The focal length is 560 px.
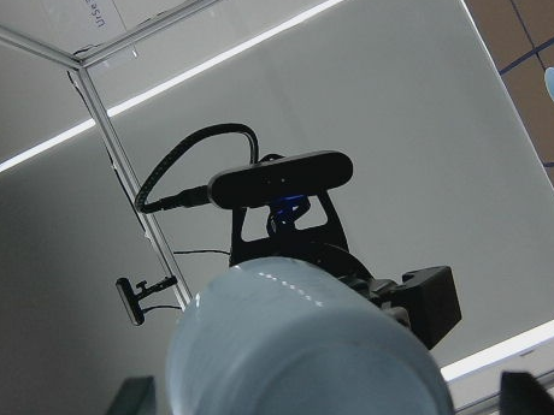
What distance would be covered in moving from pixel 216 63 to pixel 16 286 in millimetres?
1439

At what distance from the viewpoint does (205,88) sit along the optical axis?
8.422 ft

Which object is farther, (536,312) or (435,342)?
(536,312)

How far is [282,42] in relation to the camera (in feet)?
8.25

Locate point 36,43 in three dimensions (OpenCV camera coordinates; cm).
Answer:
(-50.7, -34.6, 117.4)

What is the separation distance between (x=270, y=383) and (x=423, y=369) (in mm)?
40

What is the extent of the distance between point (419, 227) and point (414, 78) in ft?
2.17

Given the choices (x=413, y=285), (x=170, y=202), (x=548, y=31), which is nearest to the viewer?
(x=413, y=285)

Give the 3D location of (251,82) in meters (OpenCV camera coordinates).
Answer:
(-0.118, -0.573, 2.541)

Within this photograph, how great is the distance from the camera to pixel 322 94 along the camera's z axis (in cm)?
250.6

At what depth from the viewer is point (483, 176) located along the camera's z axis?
2.44 meters

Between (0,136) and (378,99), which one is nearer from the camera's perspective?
(378,99)

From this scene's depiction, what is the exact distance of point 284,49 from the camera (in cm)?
251.5

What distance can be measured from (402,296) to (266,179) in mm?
120

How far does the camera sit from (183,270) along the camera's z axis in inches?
58.39

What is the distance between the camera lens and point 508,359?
2.46m

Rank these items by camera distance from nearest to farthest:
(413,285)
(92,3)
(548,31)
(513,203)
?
(413,285), (548,31), (513,203), (92,3)

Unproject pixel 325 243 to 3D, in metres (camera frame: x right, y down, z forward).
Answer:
(0.028, 0.020, 0.317)

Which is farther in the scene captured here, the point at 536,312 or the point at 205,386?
the point at 536,312

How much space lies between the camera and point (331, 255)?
12.35 inches

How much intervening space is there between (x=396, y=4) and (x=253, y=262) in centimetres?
247.5

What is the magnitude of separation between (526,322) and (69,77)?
82.53 inches

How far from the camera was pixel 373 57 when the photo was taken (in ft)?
8.11
